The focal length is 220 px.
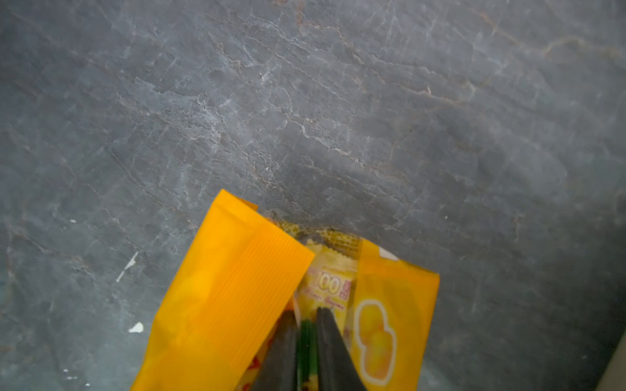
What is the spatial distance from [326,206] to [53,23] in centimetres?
30.0

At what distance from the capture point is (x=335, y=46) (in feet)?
0.665

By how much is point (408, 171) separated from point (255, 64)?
163mm

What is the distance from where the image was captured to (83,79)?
197mm

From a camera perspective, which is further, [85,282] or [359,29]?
[359,29]

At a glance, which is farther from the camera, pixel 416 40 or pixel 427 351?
pixel 416 40

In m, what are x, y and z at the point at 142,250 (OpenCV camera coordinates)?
(-0.131, 0.042, 0.175)

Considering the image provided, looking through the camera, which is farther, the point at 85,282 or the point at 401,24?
the point at 401,24

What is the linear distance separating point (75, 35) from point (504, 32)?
1.317 ft

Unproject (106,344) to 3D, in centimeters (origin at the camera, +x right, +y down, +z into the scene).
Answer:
(-15.1, 10.7, 16.5)

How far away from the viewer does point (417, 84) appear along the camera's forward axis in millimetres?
197

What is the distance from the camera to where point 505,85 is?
0.198m

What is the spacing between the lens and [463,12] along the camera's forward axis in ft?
0.684

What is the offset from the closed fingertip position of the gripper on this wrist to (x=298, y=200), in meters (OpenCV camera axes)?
(-0.005, -0.045, 0.087)

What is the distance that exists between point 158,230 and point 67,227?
7.4 cm

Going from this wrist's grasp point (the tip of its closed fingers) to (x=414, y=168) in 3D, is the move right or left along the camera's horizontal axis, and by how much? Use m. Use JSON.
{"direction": "right", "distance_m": 0.093}

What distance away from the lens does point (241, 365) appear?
0.232 feet

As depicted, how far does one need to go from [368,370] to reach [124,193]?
211 mm

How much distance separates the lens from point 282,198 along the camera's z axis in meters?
0.182

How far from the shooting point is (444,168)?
186 mm

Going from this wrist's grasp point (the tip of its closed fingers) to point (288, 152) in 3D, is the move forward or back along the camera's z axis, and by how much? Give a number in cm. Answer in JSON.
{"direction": "forward", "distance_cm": 9.3}

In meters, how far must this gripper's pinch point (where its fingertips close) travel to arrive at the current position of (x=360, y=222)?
0.100

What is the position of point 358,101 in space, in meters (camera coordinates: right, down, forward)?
(0.047, -0.077, 0.195)

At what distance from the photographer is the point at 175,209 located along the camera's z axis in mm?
180
